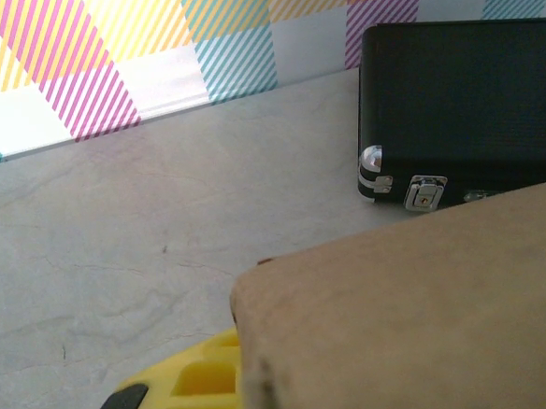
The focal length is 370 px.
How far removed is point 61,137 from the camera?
0.442m

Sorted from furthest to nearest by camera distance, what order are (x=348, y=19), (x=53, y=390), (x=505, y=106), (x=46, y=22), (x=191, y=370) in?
(x=348, y=19)
(x=46, y=22)
(x=505, y=106)
(x=53, y=390)
(x=191, y=370)

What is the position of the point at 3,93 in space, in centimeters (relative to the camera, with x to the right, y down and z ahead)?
(-29.1, -12.0, 38.5)

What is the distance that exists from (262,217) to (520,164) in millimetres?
209

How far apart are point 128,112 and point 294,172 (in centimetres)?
22.3

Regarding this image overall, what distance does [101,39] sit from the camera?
37.0 cm

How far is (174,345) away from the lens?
281 mm

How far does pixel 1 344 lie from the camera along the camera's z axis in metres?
0.296

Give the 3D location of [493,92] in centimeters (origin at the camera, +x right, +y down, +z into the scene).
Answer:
(18.6, -9.4, 31.3)

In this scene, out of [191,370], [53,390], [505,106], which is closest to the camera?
[191,370]

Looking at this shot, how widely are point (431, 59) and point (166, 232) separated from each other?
0.299m

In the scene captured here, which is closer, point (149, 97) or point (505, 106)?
point (505, 106)

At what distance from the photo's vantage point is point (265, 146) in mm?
399

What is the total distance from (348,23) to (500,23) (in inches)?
6.03

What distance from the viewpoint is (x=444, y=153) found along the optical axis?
281 millimetres

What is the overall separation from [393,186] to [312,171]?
9.1 cm

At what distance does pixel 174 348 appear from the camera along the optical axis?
28.0 centimetres

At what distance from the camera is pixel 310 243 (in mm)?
323

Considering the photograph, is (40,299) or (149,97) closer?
(40,299)

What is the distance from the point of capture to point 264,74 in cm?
44.7

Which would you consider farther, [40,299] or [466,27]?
[466,27]

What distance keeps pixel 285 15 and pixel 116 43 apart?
0.182 metres

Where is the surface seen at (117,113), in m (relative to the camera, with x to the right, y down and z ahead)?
(-0.188, -0.110, 0.436)
